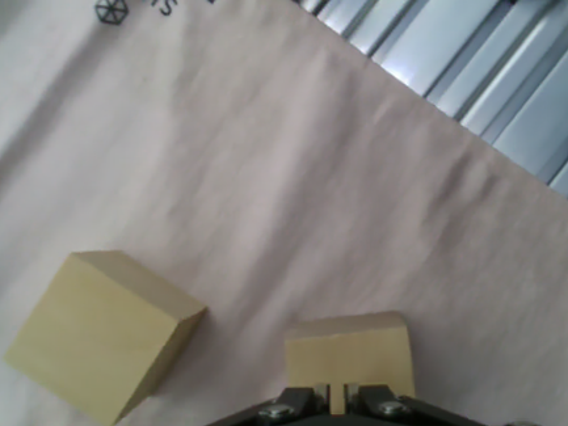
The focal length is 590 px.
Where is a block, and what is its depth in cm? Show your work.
Location: (108, 329)
Edge pixels: (63, 399), (146, 269)
Size in pixels = √((146 − 63)² + (399 − 269)²) = 154 px
Physical size ≈ 7.6 cm
Distance from the camera = focal length × physical size / size in pixels = 590 × 7.6 / 154 = 29.1 cm
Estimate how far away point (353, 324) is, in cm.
30.6
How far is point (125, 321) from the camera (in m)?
0.277
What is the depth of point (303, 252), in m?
0.336
